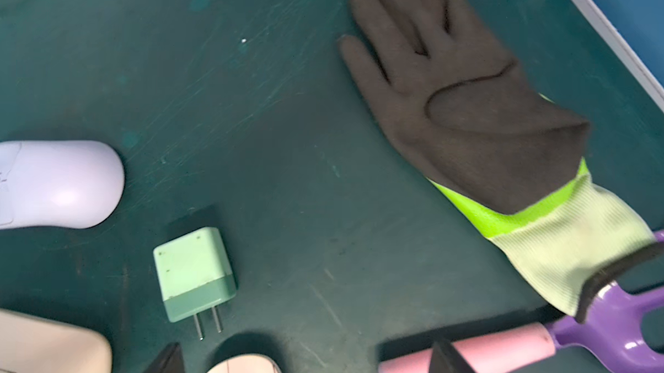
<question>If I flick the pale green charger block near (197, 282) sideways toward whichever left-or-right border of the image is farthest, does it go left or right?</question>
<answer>Right</answer>
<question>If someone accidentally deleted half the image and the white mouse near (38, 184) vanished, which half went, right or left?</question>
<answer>Left</answer>
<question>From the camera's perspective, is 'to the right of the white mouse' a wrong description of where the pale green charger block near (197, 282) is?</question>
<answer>No</answer>
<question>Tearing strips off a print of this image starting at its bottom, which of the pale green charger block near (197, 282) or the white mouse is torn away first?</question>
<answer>The pale green charger block</answer>
